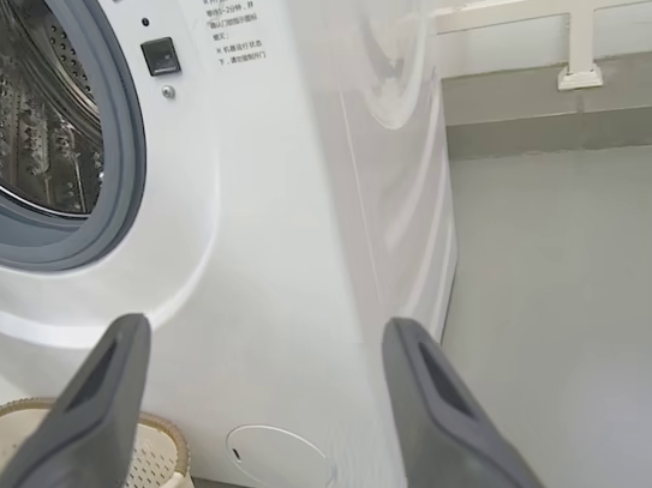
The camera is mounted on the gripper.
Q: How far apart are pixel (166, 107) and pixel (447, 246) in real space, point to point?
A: Approx. 45.3 centimeters.
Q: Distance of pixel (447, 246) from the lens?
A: Approx. 73.8 centimeters.
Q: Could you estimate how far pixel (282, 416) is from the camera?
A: Approx. 49.5 centimeters.
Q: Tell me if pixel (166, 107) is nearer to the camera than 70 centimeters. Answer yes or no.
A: Yes.
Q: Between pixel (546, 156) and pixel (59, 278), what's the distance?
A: Approx. 82.7 centimeters.
